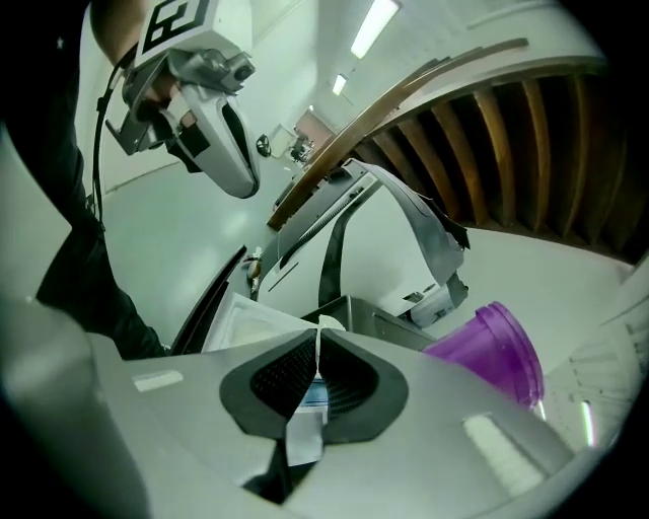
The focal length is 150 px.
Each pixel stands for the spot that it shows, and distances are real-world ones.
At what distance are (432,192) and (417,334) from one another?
1.51 metres

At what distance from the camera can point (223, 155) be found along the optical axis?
93 millimetres

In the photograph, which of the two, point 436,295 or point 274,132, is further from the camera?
point 274,132

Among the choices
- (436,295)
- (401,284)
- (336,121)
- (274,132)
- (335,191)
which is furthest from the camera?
(336,121)

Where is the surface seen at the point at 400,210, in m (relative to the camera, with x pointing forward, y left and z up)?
(0.392, -0.215, 0.126)

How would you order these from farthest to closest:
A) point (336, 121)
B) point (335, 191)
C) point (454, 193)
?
point (336, 121)
point (454, 193)
point (335, 191)

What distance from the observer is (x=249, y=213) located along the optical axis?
4.996ft

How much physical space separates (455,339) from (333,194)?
61.2 cm

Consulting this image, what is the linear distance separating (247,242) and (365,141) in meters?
1.36

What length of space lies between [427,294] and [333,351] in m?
0.60

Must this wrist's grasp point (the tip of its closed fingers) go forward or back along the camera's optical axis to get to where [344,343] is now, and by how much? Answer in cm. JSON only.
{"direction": "back", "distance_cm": 2.5}

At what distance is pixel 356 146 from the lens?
1235 millimetres

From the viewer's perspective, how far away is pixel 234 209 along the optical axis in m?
1.39

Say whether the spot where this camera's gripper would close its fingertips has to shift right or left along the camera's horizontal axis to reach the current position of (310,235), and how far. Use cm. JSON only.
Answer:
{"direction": "left", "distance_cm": 4.1}

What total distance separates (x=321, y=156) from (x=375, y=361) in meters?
1.45

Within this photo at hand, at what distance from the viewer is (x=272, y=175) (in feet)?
8.73

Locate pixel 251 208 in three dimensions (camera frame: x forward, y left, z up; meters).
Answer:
(1.598, 0.794, 0.530)

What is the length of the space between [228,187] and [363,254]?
0.39 meters

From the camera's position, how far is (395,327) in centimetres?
25.1

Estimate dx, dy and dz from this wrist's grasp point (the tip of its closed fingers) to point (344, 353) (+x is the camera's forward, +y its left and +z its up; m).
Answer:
(-0.029, -0.019, -0.002)

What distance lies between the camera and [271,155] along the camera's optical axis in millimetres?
3476

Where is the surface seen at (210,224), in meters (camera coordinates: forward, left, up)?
(1.070, 0.909, 0.250)

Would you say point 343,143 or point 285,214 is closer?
point 343,143

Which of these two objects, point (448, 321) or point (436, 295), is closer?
point (436, 295)

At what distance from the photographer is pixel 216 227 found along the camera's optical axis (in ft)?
3.61

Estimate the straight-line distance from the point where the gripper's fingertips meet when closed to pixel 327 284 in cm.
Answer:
38.8

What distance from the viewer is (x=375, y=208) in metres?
0.45
